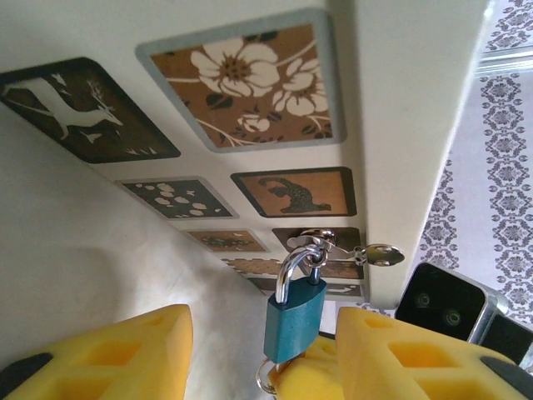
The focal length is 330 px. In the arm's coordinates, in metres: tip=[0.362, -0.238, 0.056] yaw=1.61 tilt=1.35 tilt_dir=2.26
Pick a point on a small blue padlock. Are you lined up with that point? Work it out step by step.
Small blue padlock: at (294, 320)
Where the gripper would land, going straight down: (144, 314)
Gap right in the image ≈ 0.019 m
Gap up in the image ≈ -0.003 m
Image right, in the arm's axes = (cos(yaw), sin(yaw)) = (cos(1.61), sin(1.61)) = (-0.039, 0.999)
Image up, in the arm's axes = (-sin(yaw), cos(yaw)) = (-0.999, -0.039)
Move = gap right * image right + gap up * image up = 0.019 * (-0.039, 0.999) + (-0.003) * (-0.999, -0.039) = (0.002, 0.019) m
New position = tip + move = (0.362, -0.238) + (0.002, 0.019) = (0.364, -0.219) m
Length of the move = sqrt(0.002^2 + 0.019^2) = 0.019 m
Lined up (within 0.02 m)? 0.019 < 0.02, so yes
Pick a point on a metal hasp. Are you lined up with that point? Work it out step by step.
Metal hasp: at (318, 234)
Where the gripper would land, going straight down: (144, 314)
Gap right in the image ≈ 0.018 m
Gap up in the image ≈ 0.026 m
Image right, in the arm's axes = (cos(yaw), sin(yaw)) = (cos(1.61), sin(1.61)) = (-0.039, 0.999)
Image up, in the arm's axes = (-sin(yaw), cos(yaw)) = (-0.999, -0.039)
Move = gap right * image right + gap up * image up = 0.018 * (-0.039, 0.999) + 0.026 * (-0.999, -0.039) = (-0.027, 0.017) m
New position = tip + move = (0.362, -0.238) + (-0.027, 0.017) = (0.335, -0.221) m
Length of the move = sqrt((-0.027)^2 + 0.017^2) = 0.032 m
Lined up (within 0.02 m)? 0.032 >= 0.02, so no
